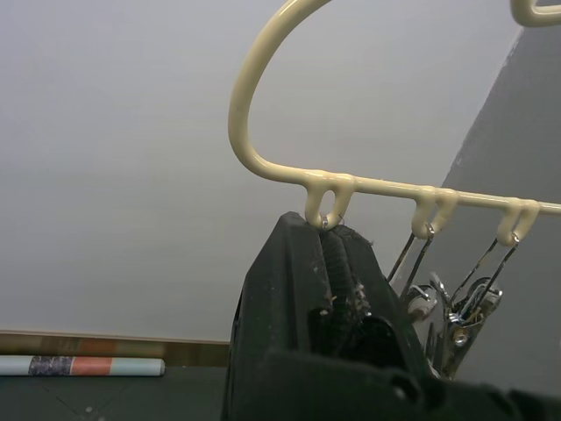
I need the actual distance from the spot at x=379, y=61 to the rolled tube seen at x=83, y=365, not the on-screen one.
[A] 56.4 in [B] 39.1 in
[B]

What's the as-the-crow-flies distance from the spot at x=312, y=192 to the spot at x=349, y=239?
0.7 in.

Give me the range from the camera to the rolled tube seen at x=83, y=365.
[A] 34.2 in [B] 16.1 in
[A]

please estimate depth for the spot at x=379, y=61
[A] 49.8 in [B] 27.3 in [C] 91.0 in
[B]

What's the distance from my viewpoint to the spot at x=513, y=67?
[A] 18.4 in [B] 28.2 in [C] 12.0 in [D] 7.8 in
[B]

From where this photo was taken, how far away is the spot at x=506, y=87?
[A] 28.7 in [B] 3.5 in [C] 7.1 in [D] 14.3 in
[A]

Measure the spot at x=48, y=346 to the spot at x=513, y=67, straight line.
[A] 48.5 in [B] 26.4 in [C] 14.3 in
[A]

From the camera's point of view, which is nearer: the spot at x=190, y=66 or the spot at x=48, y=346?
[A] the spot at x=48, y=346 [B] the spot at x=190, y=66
[B]

